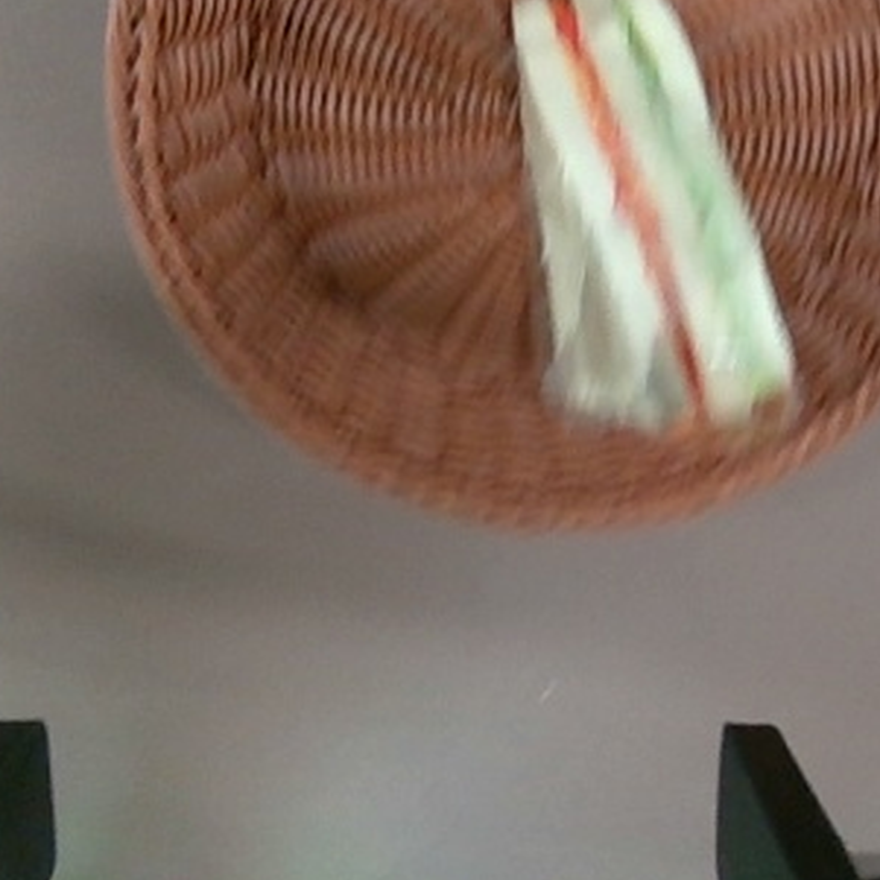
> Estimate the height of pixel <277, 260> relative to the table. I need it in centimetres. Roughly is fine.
2cm
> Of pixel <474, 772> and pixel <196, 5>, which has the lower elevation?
pixel <474, 772>
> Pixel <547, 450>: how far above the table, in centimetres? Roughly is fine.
4cm
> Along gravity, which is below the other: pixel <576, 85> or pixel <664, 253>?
pixel <576, 85>
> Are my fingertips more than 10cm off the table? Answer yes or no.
yes
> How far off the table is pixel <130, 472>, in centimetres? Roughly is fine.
0cm
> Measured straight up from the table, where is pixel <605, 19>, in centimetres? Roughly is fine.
4cm
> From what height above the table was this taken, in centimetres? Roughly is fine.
41cm
